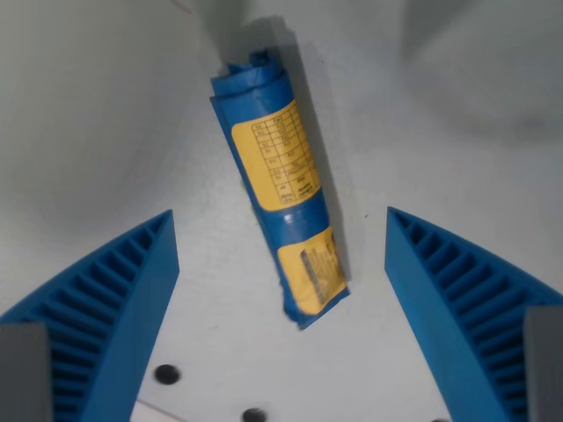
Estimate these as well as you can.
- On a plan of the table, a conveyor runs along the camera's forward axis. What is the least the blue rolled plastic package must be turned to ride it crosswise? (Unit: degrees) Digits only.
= 74
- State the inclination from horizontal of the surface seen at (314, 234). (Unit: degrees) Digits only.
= 16
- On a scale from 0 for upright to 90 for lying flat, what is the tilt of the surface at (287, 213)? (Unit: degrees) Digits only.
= 85
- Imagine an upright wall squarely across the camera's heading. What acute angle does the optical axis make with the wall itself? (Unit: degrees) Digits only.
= 26
